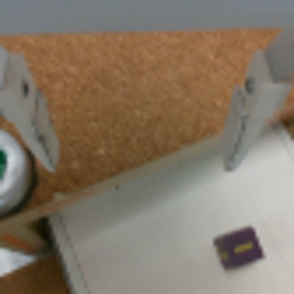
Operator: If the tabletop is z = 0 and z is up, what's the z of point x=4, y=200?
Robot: 32 millimetres
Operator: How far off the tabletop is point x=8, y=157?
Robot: 38 millimetres
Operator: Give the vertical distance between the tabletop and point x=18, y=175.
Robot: 36 millimetres
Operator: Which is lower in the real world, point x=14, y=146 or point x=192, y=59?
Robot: point x=192, y=59
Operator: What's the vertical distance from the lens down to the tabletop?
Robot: 302 millimetres
